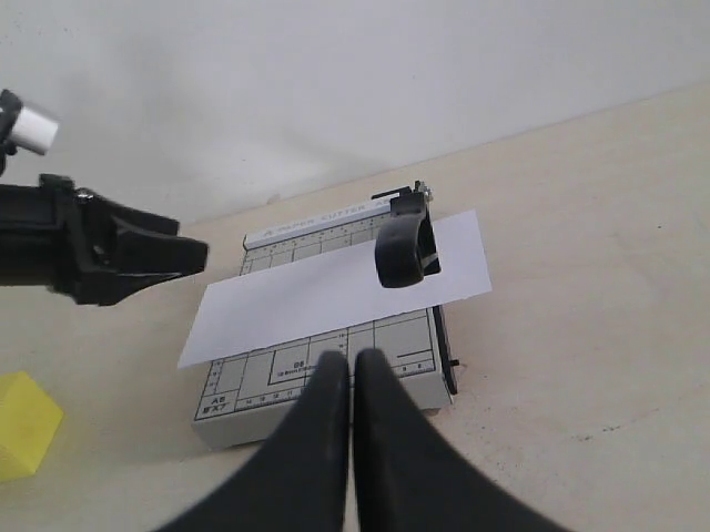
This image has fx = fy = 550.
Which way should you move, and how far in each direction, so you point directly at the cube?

261 mm to the left; 220 mm down

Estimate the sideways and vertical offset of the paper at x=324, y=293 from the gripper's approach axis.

20 mm to the left; 122 mm down

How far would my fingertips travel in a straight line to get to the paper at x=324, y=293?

327 mm

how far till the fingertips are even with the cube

276 mm

